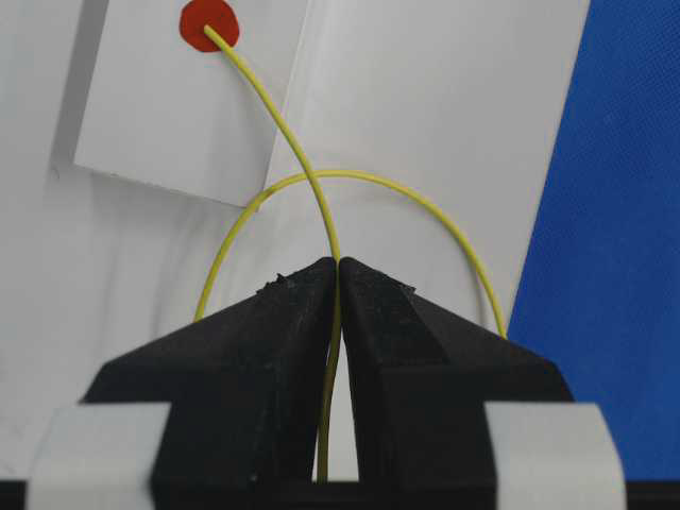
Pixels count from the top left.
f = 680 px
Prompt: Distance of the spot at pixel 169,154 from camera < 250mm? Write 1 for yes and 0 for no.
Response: 1

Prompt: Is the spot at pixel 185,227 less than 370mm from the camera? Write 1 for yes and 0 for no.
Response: 1

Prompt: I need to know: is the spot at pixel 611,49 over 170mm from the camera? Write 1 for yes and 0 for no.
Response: 1

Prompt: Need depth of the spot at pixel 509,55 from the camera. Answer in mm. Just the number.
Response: 221

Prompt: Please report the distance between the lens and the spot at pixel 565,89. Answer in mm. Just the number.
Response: 224

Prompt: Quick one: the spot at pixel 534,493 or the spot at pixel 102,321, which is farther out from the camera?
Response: spot at pixel 102,321

